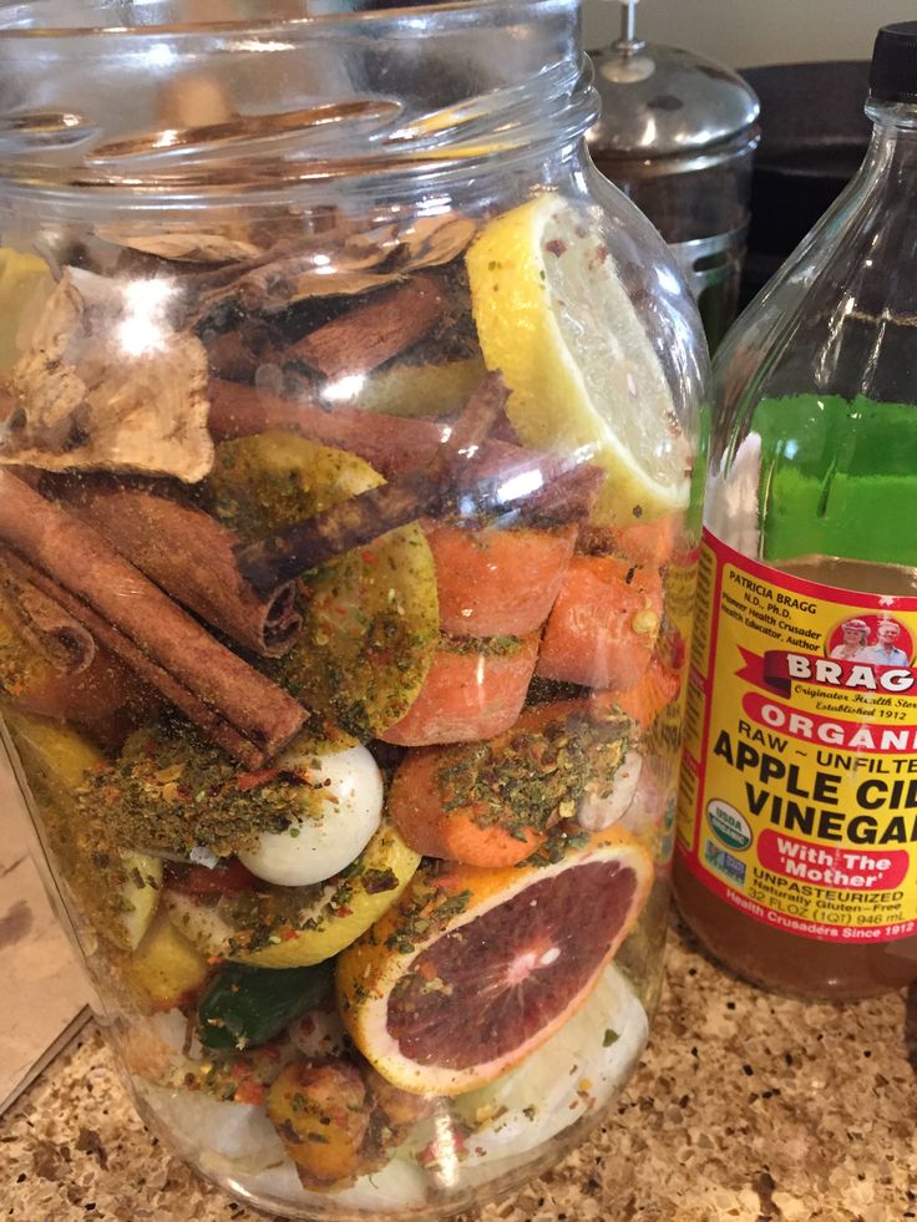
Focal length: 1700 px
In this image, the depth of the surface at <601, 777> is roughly 33.4 centimetres.
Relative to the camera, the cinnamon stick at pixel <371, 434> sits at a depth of 29.8 centimetres.
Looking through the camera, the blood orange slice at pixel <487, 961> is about 33.6 centimetres away.
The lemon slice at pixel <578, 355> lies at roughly 31.2 centimetres from the camera.
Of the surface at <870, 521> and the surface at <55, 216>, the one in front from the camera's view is the surface at <55, 216>.
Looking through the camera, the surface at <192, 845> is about 31.2 centimetres away.
